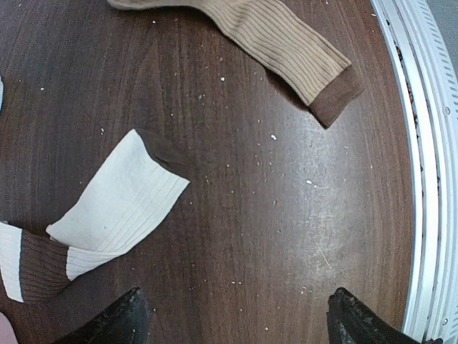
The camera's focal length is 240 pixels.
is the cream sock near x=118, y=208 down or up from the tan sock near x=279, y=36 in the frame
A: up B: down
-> B: down
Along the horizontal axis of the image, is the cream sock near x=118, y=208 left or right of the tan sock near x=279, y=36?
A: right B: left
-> B: left
